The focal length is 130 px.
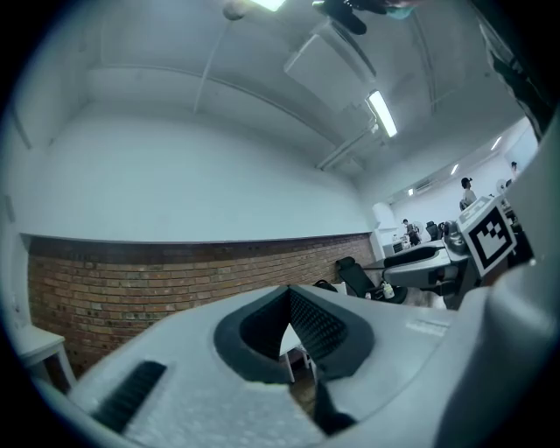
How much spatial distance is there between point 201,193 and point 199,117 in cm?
113.1

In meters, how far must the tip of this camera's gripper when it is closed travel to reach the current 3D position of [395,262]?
0.213

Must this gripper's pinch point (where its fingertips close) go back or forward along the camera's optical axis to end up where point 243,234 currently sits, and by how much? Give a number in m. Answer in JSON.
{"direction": "forward", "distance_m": 0.995}

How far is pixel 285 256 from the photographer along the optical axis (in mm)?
1439

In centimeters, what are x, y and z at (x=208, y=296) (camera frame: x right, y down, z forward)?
(-58.8, 58.2, 88.1)

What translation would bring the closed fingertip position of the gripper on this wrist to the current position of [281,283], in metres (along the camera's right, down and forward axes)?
(-0.029, 0.573, 1.181)

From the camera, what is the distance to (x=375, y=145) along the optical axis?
2588 millimetres

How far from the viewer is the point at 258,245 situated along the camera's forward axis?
1.303 metres

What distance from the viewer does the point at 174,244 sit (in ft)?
2.841

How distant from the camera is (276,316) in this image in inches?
3.39

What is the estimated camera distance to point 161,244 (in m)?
0.803

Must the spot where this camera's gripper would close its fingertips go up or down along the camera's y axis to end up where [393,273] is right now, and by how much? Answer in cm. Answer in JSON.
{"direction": "down", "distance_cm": 2.1}

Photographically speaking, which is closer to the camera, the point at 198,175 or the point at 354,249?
the point at 198,175

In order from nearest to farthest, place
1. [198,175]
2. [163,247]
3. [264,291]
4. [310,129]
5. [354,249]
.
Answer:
1. [264,291]
2. [163,247]
3. [198,175]
4. [310,129]
5. [354,249]

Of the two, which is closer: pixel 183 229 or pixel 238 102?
pixel 183 229

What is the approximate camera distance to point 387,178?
110.86 inches

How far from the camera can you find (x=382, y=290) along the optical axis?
1310 mm

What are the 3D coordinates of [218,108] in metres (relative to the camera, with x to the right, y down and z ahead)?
(-0.844, -1.478, 1.297)

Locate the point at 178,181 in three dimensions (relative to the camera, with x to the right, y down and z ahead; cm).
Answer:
(-87.0, -34.2, 90.8)

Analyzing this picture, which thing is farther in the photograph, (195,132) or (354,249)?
(354,249)

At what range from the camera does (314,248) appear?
5.719 feet

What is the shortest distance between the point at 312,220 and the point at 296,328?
167.5 centimetres

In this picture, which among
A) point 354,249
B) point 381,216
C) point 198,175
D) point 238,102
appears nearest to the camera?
point 198,175

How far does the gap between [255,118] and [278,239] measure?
5.612 feet

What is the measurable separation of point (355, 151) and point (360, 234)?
6.229 feet

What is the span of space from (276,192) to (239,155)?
2.015ft

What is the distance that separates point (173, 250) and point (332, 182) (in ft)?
8.832
